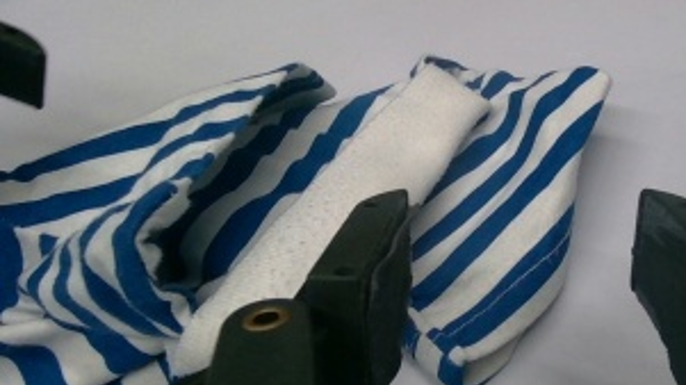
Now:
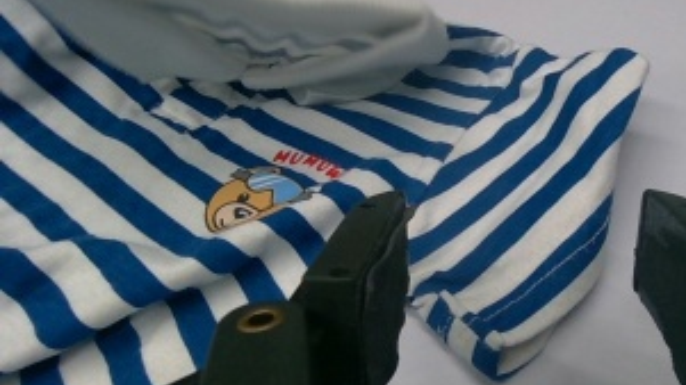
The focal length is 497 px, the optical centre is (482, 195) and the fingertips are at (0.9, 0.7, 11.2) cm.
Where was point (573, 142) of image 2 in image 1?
[537, 155]
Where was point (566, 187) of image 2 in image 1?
[529, 199]
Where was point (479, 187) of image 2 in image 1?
[451, 205]
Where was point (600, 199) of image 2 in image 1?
[562, 209]
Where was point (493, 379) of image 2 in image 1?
out of view
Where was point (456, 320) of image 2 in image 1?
[422, 336]
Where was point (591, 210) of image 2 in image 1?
[554, 221]
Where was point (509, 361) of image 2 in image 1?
[474, 375]
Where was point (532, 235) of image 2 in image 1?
[495, 247]
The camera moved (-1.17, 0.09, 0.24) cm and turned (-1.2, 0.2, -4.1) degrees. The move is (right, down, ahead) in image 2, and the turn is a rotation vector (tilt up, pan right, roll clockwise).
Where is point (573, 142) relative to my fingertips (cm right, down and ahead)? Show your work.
Match in image 1: (537, 155)
Lens distortion: small
Corrected for the turn = (537, 155) rotated by (1.2, -0.2, 4.1) degrees = (538, 149)
Parallax in x = 538 - 573 = -35 px
Pixels from centre = 538 - 482 = 56 px
Depth = (focal length * move right - pixels from centre * move ahead) / parallax = (497 * (-1.17) - 56 * 0.24) / (-35) = (-581.49 - 13.44) / (-35) = -594.93 / (-35) = 17.0 cm
Right of the camera = (x - centre x) * depth / focal length = (573 - 482) * 17.0 / 497 = 3.1 cm
Down from the camera = (y - centre y) * depth / focal length = (142 - 195) * 17.0 / 497 = -1.8 cm
Offset = (right, down, depth) - fingertips = (3.1, -1.8, 17.0) - (0.9, 0.7, 11.2) = (2.2, -2.5, 5.8) cm
Is that point where the fingertips would close? no
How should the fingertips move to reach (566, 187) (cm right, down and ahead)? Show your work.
Match in image 1: (529, 199)
Lens distortion: small
Corrected for the turn = (529, 199) rotated by (1.2, -0.2, 4.1) degrees = (527, 192)
Parallax in x = 527 - 566 = -39 px
Pixels from centre = 527 - 482 = 45 px
Depth = (focal length * move right - pixels from centre * move ahead) / parallax = (497 * (-1.17) - 45 * 0.24) / (-39) = (-581.49 - 10.8) / (-39) = -592.29 / (-39) = 15.2 cm
Right of the camera = (x - centre x) * depth / focal length = (566 - 482) * 15.2 / 497 = 2.6 cm
Down from the camera = (y - centre y) * depth / focal length = (187 - 195) * 15.2 / 497 = -0.2 cm
Offset = (right, down, depth) - fingertips = (2.6, -0.2, 15.2) - (0.9, 0.7, 11.2) = (1.7, -0.9, 4.0) cm
Is that point where the fingertips would close? no
